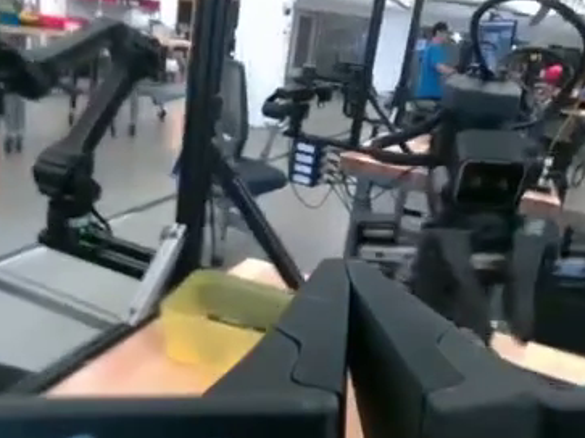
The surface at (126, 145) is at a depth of 15.1 ft.
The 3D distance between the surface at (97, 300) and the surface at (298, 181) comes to 3.4 ft.
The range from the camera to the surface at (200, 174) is 2.4 ft.
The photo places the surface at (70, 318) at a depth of 7.3 ft.
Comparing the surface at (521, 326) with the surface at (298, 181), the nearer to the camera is the surface at (521, 326).
